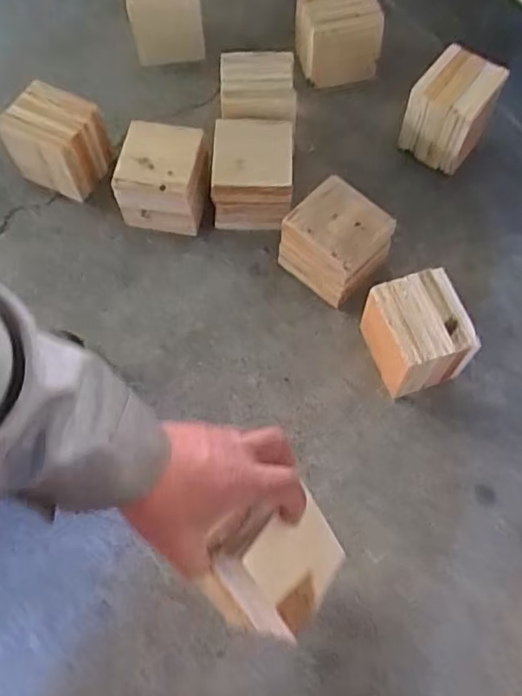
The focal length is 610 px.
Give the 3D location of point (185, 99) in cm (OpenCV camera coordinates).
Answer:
(-11.1, -36.6, 92.0)

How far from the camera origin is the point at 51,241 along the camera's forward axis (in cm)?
76.3

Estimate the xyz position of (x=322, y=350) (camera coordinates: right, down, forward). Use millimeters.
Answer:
(70, 3, 698)

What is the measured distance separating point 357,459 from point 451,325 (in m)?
0.17

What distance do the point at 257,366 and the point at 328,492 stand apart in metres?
0.16

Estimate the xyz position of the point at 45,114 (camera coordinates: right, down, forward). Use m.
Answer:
(-0.257, -0.278, 0.746)

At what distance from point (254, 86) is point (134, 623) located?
24.85 inches

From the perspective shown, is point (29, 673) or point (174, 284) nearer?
point (29, 673)

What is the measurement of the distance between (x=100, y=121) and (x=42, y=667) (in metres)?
0.62

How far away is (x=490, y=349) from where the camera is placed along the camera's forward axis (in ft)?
2.28

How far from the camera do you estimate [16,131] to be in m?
0.75

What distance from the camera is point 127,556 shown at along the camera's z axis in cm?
60.2

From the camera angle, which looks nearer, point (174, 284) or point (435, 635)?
point (435, 635)

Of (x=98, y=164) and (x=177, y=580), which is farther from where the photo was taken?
(x=98, y=164)

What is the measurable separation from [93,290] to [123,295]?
0.115ft

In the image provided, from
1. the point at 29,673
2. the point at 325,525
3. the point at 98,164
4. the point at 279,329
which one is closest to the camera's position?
the point at 325,525

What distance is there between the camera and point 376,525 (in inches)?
24.19

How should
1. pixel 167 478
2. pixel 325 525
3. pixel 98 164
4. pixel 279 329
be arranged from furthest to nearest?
pixel 98 164, pixel 279 329, pixel 325 525, pixel 167 478

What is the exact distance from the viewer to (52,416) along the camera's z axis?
357 mm

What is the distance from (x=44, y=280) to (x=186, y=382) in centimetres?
21.6

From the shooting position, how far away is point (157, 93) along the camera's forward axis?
924 mm

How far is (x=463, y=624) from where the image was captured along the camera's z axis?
1.873 feet

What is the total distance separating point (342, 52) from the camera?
0.87 meters
